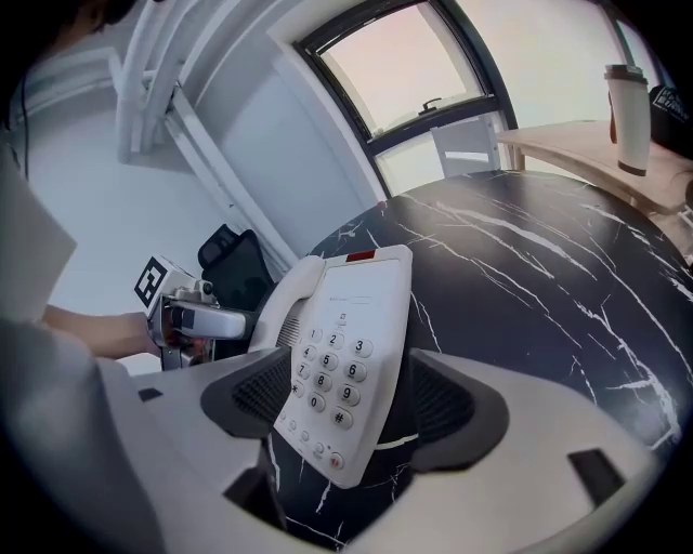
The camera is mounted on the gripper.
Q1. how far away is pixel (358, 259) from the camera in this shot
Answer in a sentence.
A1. Pixel (358, 259) has a depth from the camera of 17.4 cm.

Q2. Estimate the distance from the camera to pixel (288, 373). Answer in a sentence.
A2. In camera coordinates, pixel (288, 373) has a depth of 8.2 cm.

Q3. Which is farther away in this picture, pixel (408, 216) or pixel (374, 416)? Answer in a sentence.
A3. Of pixel (408, 216) and pixel (374, 416), the more remote from the camera is pixel (408, 216).

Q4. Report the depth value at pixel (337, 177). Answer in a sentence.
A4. The depth at pixel (337, 177) is 81.1 cm.

